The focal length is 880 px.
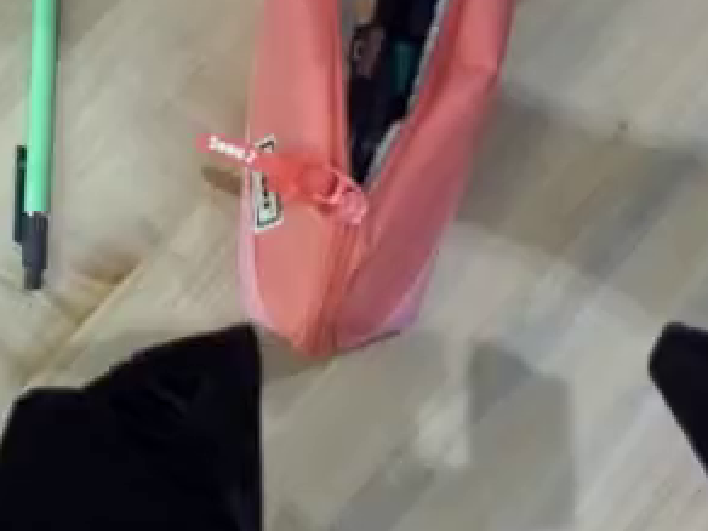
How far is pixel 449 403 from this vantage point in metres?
0.39

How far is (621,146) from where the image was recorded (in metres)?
0.42

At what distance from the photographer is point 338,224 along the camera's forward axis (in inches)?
12.23

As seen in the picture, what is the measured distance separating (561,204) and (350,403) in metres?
0.13

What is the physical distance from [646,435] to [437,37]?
0.655ft

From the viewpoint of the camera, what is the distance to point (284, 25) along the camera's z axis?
1.189 ft

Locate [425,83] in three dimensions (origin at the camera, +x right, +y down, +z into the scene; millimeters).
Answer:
(26, -67, 331)

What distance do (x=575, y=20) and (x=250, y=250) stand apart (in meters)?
0.19

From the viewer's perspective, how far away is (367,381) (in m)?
0.39

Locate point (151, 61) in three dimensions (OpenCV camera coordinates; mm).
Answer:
(-93, -93, 398)

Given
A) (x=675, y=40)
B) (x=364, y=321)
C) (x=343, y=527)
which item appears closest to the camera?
(x=364, y=321)

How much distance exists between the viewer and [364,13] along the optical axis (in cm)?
38.8

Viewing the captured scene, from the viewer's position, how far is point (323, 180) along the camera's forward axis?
0.31 meters

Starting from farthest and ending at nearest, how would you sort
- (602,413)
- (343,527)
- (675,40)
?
(675,40) → (602,413) → (343,527)

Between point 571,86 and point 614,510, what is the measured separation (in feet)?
0.63

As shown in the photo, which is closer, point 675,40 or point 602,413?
point 602,413

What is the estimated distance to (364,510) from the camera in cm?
38.1

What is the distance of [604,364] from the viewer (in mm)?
407

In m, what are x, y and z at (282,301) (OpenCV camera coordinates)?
(-0.029, 0.014, 0.348)

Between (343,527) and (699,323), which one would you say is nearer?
(343,527)

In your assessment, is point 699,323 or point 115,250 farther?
point 699,323

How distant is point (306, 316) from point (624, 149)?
0.598 ft
